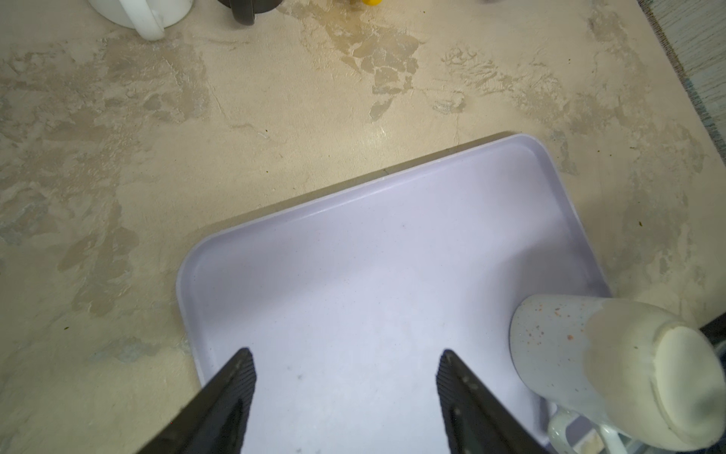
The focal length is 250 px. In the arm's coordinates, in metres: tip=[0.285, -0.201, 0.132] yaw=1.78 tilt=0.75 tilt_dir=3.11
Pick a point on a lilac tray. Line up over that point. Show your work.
Lilac tray: pixel (391, 271)
Going straight down, the gripper lands at: (314, 326)
Offset right in the picture ~ 0.068 m
Offset up in the picture ~ 0.041 m
Picture right, in the arm's axes = (cos(yaw), sin(yaw)) = (cos(1.78), sin(1.78)) = (-0.208, 0.978)
Picture up, in the arm's axes = (-sin(yaw), cos(yaw)) = (-0.978, -0.208)
Move = offset right * picture right + offset up * picture up = 0.068 * (-0.208, 0.978) + 0.041 * (-0.978, -0.208) = (-0.054, 0.058) m
Goal = tip + move = (0.285, -0.201) + (-0.054, 0.058) = (0.231, -0.143) m
Length of the move = sqrt((-0.054)**2 + 0.058**2) = 0.079 m
Lined up to begin with (within 0.02 m)? 0.079 >= 0.02, so no
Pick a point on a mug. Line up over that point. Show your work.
Mug: pixel (613, 358)
Going straight down, the gripper lands at: (314, 326)
Offset right in the picture ~ 0.200 m
Offset up in the picture ~ -0.018 m
Picture right, in the arm's axes = (cos(yaw), sin(yaw)) = (cos(1.78), sin(1.78)) = (-0.208, 0.978)
Picture up, in the arm's axes = (-sin(yaw), cos(yaw)) = (-0.978, -0.208)
Move = offset right * picture right + offset up * picture up = 0.200 * (-0.208, 0.978) + (-0.018) * (-0.978, -0.208) = (-0.024, 0.199) m
Goal = tip + move = (0.285, -0.201) + (-0.024, 0.199) = (0.261, -0.002) m
Length of the move = sqrt((-0.024)**2 + 0.199**2) = 0.200 m
Lined up to begin with (within 0.02 m)? 0.200 >= 0.02, so no
